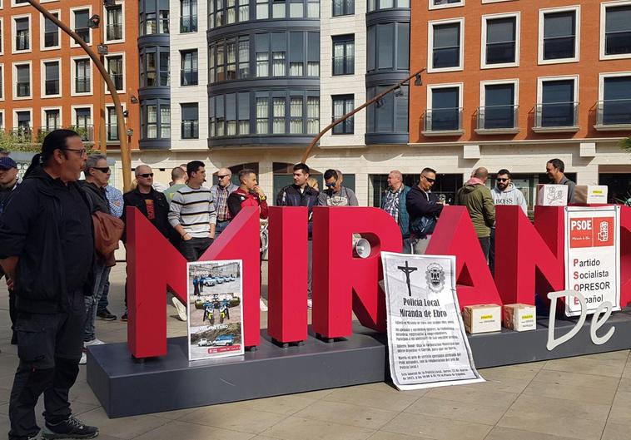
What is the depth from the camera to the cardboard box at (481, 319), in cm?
544.5
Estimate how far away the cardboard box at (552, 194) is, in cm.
604.3
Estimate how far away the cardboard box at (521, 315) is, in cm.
557.0
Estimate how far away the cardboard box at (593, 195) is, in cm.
641.0
